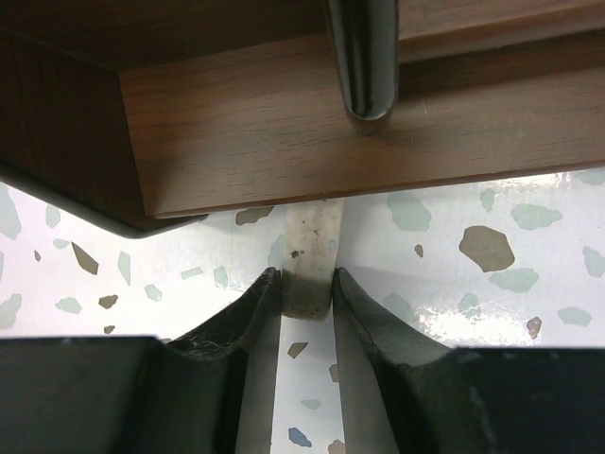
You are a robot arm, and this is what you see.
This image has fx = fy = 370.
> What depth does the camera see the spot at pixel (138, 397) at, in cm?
About 3.5cm.
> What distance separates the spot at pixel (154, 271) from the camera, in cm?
About 16.8cm.
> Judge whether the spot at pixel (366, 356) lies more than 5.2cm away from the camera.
Yes.
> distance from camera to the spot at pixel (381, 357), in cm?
About 6.4cm.
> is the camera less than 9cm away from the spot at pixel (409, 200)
No.
